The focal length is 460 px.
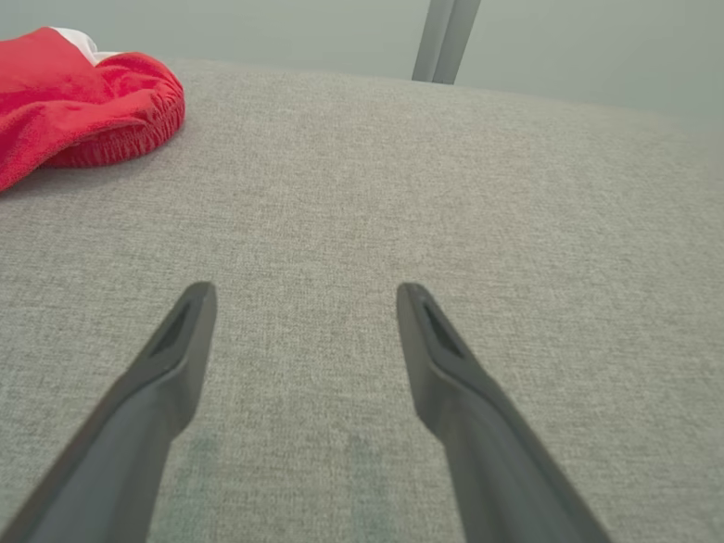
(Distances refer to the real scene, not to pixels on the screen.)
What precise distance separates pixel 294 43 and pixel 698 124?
487 millimetres

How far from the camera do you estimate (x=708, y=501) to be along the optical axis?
0.509 ft

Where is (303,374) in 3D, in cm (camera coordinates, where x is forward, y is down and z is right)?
(15.5, 3.6, -2.0)

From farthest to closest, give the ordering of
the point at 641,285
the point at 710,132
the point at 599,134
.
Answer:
the point at 710,132 > the point at 599,134 > the point at 641,285

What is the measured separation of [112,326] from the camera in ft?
0.496

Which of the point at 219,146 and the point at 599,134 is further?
the point at 599,134

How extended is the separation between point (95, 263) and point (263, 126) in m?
0.138

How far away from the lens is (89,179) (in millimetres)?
203

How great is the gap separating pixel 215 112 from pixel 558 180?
208mm

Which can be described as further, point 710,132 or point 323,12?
point 323,12

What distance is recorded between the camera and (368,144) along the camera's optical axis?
0.887ft

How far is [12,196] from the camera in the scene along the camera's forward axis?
18.5 cm

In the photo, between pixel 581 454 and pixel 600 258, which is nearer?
pixel 581 454

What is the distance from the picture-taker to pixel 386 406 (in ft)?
0.504

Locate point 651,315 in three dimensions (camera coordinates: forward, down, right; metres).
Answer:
(0.206, 0.018, 0.120)

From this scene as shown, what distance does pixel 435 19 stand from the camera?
644 mm

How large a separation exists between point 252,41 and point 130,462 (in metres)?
0.686

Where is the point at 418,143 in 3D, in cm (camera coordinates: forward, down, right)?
(28.2, -7.8, 3.3)

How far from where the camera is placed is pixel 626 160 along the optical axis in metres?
0.314

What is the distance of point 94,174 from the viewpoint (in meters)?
0.206

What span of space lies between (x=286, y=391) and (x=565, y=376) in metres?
0.102

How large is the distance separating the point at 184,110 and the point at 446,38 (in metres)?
0.518

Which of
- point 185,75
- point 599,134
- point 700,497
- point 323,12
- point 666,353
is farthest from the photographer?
point 323,12
